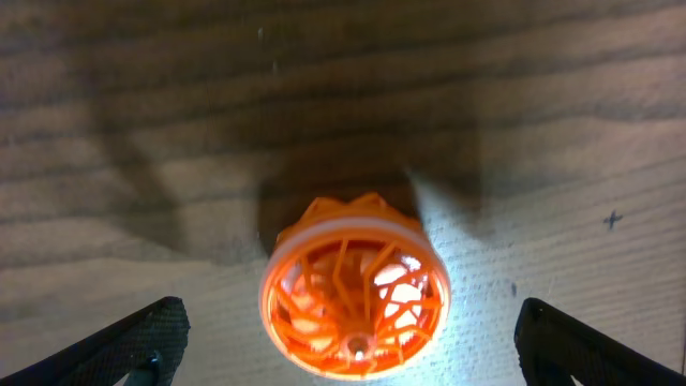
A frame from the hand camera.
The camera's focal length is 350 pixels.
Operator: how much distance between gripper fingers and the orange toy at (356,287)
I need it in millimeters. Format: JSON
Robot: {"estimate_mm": 13}
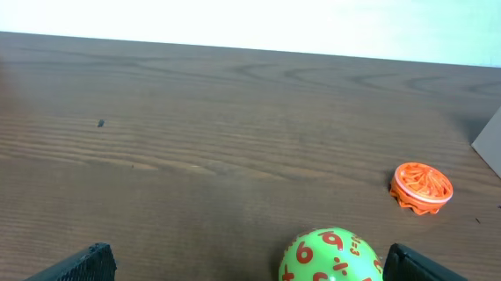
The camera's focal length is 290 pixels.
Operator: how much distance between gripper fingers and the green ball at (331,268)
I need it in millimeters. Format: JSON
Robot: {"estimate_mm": 84}
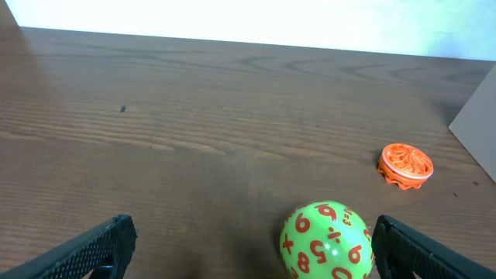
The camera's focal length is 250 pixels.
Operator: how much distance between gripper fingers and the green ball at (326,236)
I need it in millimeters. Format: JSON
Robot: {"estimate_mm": 84}
